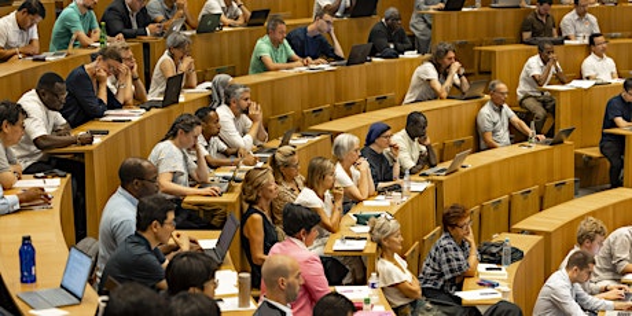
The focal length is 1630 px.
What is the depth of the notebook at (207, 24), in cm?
1513.6
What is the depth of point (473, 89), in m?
15.405
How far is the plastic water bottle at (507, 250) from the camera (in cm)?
1049.4
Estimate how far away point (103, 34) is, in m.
13.705
